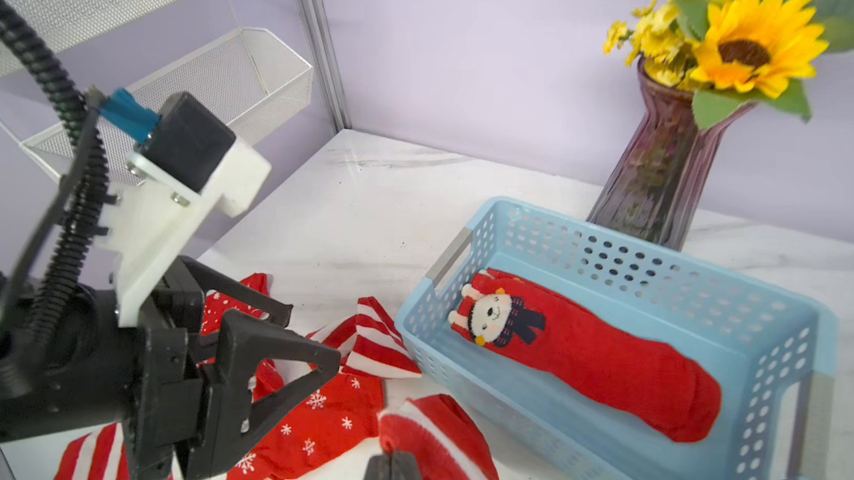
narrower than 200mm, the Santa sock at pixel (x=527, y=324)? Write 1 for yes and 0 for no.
1
